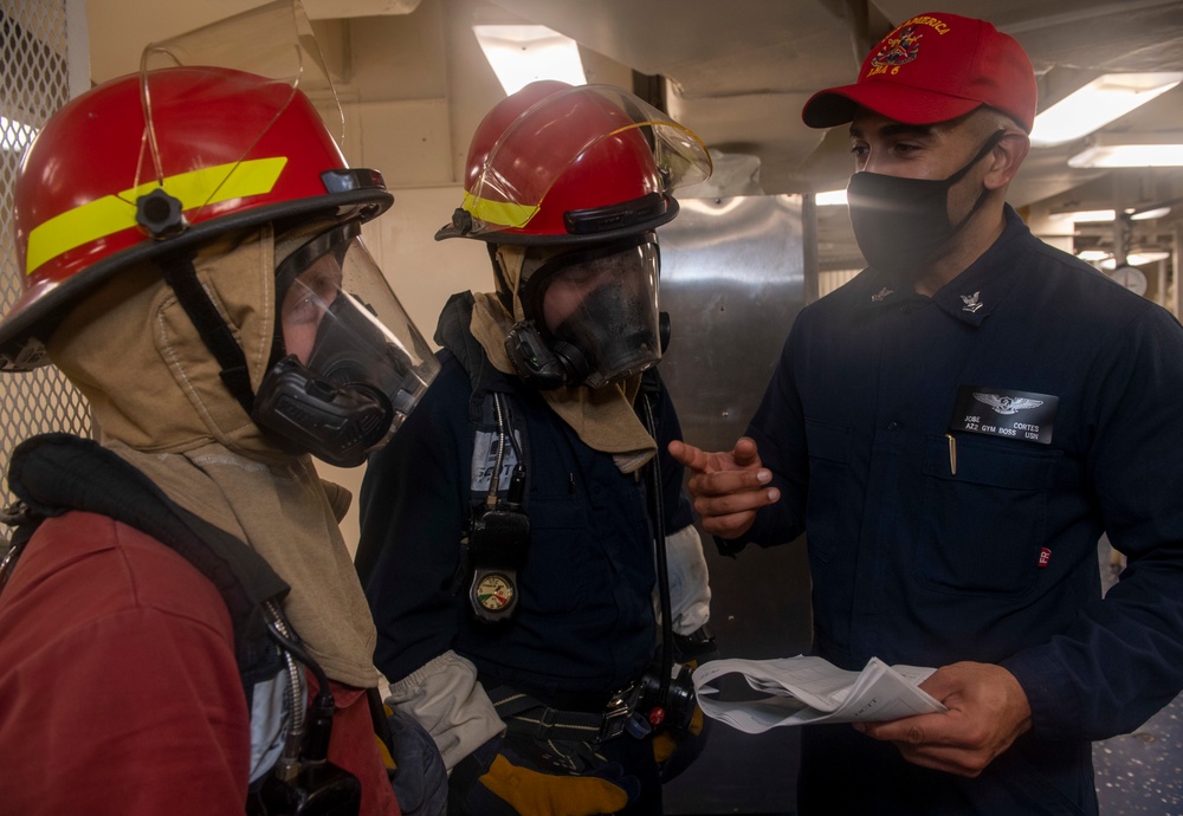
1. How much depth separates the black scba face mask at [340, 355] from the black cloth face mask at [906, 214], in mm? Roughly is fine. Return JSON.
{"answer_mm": 282}
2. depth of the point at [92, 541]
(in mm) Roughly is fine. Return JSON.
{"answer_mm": 685}
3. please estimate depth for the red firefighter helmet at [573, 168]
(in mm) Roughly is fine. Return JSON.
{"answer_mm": 1175}
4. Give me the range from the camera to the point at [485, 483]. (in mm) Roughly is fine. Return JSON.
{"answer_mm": 1125}
